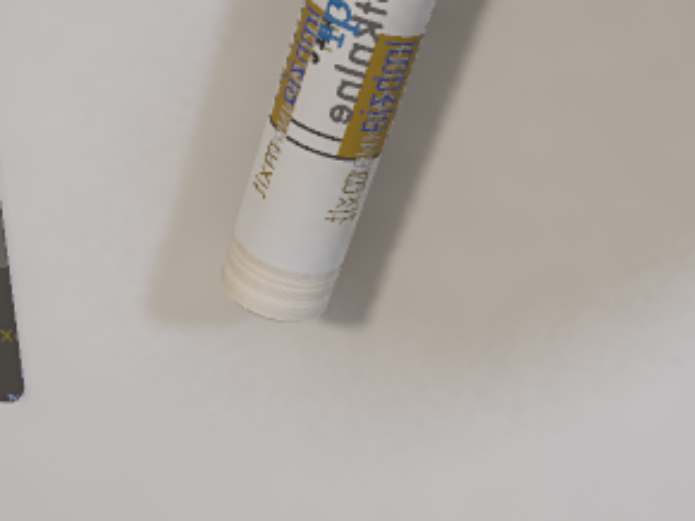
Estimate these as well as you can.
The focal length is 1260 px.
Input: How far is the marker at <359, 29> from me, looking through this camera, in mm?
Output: 181 millimeters
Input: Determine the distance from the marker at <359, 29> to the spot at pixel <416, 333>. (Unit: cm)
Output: 6.6 centimeters
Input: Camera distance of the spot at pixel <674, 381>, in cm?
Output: 22.9 centimeters
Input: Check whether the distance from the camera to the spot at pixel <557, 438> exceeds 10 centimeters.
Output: yes
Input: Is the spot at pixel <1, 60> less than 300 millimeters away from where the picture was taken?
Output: yes
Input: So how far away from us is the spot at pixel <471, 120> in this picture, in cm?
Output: 20.7 centimeters
